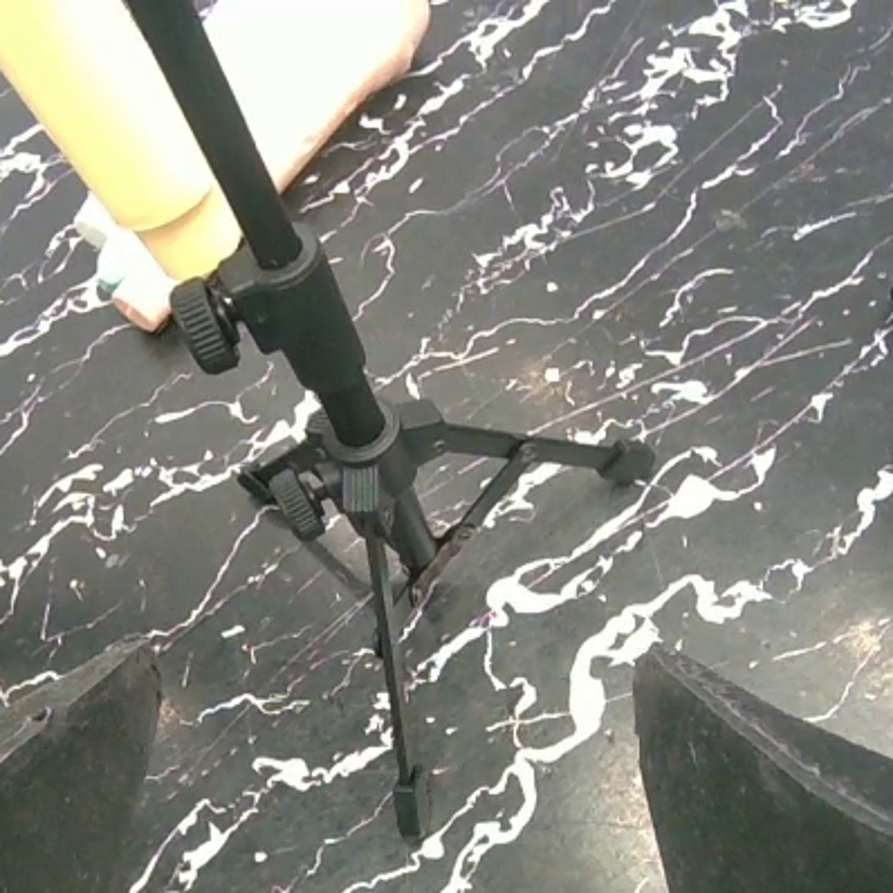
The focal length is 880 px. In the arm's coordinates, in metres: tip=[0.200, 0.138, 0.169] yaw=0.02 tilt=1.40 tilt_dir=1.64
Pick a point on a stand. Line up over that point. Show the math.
Stand: pixel (357, 461)
Where the gripper would land: (506, 850)
Gap right in the picture ≈ -0.024 m
Gap up in the picture ≈ 0.085 m
Picture right, in the arm's axes = (cos(yaw), sin(yaw)) = (cos(0.02), sin(0.02)) = (1.000, 0.020)
Picture up, in the arm's axes = (-sin(yaw), cos(yaw)) = (-0.020, 1.000)
Move = gap right * picture right + gap up * picture up = -0.024 * (1.000, 0.020) + 0.085 * (-0.020, 1.000) = (-0.026, 0.085) m
New position = tip + move = (0.200, 0.138) + (-0.026, 0.085) = (0.174, 0.223) m
Length of the move = sqrt((-0.026)^2 + 0.085^2) = 0.089 m
Lined up already (within 0.02 m)? 0.089 >= 0.02, so no
